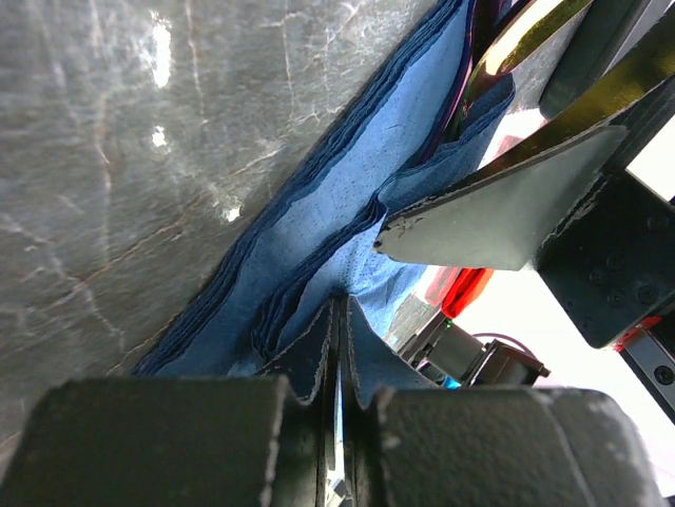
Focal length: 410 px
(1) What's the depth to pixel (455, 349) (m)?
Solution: about 0.523m
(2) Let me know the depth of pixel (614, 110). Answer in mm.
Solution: about 121mm
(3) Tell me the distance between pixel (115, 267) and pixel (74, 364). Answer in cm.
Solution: about 1.9cm
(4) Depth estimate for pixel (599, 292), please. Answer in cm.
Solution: about 14.5cm
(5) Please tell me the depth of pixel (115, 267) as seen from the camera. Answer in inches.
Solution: about 2.4in
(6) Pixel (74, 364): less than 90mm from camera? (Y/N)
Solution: Y
